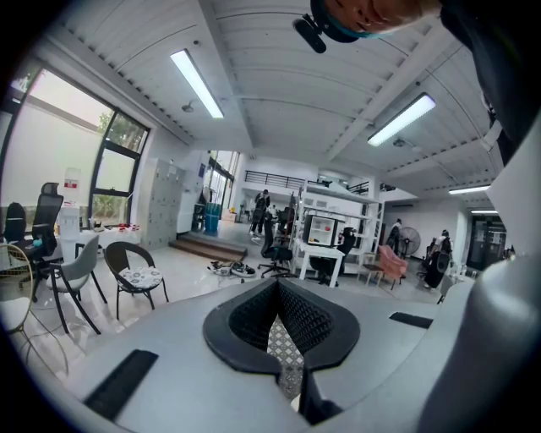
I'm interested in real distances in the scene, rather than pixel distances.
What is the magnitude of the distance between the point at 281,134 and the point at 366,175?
246.6 cm

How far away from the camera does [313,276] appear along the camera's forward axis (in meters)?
2.395

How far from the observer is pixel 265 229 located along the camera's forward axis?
2.308m

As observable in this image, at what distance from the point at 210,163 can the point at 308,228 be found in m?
4.510

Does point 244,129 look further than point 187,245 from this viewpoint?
No

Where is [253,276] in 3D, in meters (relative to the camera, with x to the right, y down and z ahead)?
(-0.354, 1.050, 2.103)

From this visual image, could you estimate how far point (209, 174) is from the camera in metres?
4.538

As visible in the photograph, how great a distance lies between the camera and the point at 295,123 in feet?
6.783

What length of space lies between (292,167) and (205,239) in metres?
4.199

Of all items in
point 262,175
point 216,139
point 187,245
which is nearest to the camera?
point 187,245

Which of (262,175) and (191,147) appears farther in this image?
(262,175)

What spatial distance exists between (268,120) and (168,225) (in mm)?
3090

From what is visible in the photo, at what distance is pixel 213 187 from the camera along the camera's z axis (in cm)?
475.0

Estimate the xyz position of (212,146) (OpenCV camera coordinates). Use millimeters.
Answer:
(-1660, -1903, 3051)

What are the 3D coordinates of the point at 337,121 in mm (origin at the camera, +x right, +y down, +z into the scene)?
(1103, -1633, 1762)

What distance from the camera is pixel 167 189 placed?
228.1cm

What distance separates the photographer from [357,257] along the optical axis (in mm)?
3156

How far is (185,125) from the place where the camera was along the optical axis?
2.299 meters

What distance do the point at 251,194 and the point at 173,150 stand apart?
3.360 meters

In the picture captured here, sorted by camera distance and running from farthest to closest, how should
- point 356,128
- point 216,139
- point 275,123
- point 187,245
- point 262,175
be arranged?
point 262,175 > point 216,139 > point 187,245 > point 275,123 > point 356,128

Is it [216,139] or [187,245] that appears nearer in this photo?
[187,245]

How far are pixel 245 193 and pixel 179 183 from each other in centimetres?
301.1

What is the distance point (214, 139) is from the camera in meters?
2.964
